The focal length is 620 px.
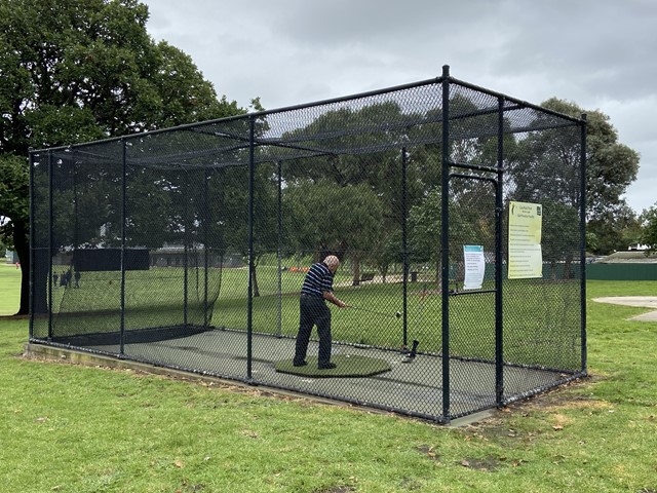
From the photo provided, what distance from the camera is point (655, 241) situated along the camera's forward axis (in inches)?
1374

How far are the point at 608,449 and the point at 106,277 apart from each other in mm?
7095

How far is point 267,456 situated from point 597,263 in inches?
1495

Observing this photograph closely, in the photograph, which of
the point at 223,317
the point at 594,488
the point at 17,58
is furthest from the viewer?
the point at 17,58

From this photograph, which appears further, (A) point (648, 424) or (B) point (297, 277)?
(B) point (297, 277)

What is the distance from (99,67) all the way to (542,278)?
12.5m

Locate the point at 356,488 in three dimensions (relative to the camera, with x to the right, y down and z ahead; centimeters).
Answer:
(18, 152, 392)

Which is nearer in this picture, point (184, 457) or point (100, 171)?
point (184, 457)

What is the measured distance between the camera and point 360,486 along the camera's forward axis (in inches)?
155

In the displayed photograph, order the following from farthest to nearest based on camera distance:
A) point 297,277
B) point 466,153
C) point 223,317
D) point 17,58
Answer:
point 17,58, point 223,317, point 297,277, point 466,153

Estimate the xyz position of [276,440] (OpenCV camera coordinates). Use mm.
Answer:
(-407, 1520, 4902)

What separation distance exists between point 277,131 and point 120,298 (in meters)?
3.61

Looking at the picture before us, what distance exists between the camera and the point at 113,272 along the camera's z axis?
9.11 m

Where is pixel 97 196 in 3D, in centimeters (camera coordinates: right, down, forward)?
(-354, -76, 953)

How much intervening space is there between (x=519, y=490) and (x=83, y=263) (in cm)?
736

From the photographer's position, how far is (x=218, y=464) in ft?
14.3

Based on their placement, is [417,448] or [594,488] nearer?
[594,488]

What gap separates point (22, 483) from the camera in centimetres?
407

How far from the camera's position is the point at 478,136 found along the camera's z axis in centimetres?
631

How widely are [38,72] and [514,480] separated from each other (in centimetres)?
1540

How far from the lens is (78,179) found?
952 cm

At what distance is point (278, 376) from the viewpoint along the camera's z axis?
7.25 meters

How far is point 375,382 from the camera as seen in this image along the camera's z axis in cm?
686
